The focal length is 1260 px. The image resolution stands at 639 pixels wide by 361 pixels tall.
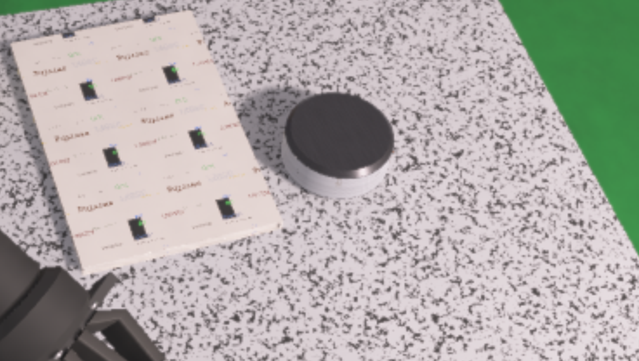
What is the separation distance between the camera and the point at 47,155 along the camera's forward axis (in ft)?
3.098

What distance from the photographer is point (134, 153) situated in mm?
957

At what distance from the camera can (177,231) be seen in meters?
0.920

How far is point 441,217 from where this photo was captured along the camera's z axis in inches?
38.36

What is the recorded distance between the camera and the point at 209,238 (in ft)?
3.018

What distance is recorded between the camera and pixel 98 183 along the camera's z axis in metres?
0.936

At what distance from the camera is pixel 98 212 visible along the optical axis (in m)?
0.920
